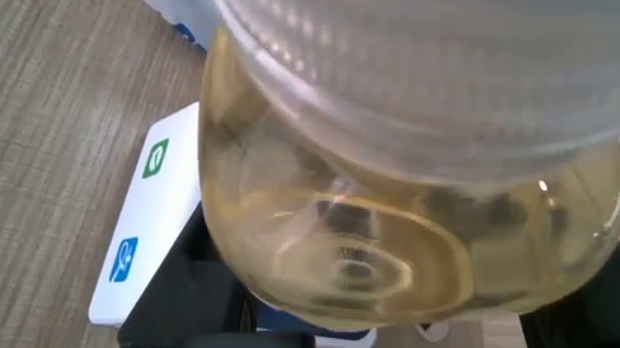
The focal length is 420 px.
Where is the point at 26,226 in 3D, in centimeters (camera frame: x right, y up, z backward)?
(-10.4, -1.9, -16.0)

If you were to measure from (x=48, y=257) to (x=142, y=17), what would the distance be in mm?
120

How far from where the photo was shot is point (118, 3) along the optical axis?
0.665ft

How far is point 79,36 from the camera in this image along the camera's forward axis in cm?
18.7

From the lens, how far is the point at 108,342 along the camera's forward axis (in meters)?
0.172

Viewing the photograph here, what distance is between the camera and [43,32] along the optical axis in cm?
17.7

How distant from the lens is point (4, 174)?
159 millimetres

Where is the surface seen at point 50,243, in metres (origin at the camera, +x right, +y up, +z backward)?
(-0.098, -0.026, -0.165)

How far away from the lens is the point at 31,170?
0.165 m

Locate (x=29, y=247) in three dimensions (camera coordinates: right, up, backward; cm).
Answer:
(-10.2, -2.6, -16.0)

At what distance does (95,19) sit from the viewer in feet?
0.634

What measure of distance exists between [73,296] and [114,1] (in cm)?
13.4

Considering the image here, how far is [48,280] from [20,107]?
6.7 centimetres

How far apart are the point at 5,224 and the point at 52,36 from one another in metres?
0.080

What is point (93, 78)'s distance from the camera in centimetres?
18.7

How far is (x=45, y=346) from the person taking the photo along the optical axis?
15.7 cm
